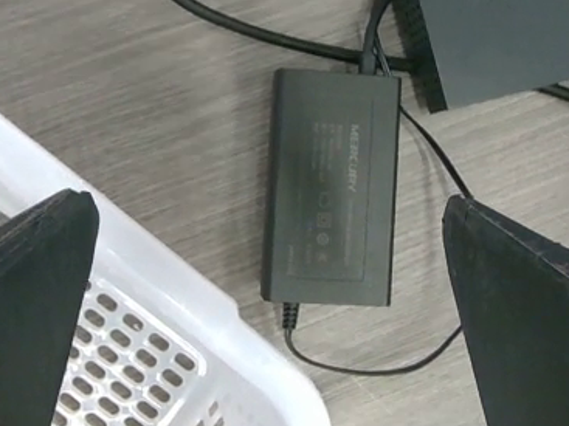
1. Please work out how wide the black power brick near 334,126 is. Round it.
Approximately 6 centimeters
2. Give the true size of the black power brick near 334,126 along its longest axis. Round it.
Approximately 10 centimeters
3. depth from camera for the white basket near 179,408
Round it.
Approximately 30 centimeters
